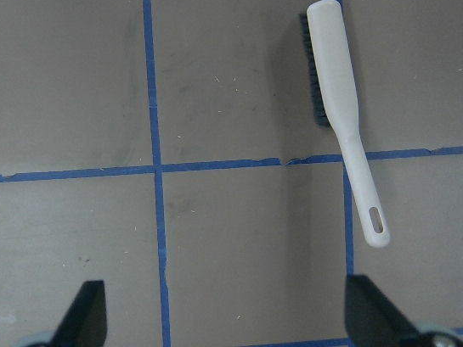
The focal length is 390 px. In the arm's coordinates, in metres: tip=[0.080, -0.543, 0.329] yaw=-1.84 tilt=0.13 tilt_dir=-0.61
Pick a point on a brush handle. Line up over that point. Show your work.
Brush handle: pixel (365, 194)
Spot straight below the gripper: (194, 196)
Gap right in the image ≈ 0.180 m
Gap up in the image ≈ 0.006 m
Image right, in the arm's axes = (cos(yaw), sin(yaw)) = (cos(-1.84), sin(-1.84)) = (-0.266, -0.964)
Image up, in the arm's axes = (-sin(yaw), cos(yaw)) = (0.964, -0.266)
Move = gap right * image right + gap up * image up = 0.180 * (-0.266, -0.964) + 0.006 * (0.964, -0.266) = (-0.042, -0.175) m
Target = tip + move = (0.080, -0.543) + (-0.042, -0.175) = (0.038, -0.718) m
Length of the move = sqrt((-0.042)^2 + (-0.175)^2) = 0.180 m
Already lined up (within 0.02 m)? 0.180 >= 0.02, so no
